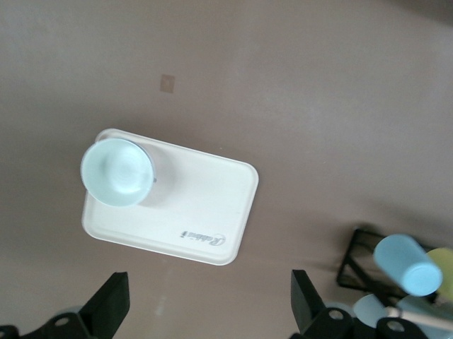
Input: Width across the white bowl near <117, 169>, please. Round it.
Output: About 12 cm.
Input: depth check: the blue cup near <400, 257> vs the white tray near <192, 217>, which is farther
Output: The white tray.
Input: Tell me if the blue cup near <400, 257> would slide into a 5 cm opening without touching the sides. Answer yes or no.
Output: No.
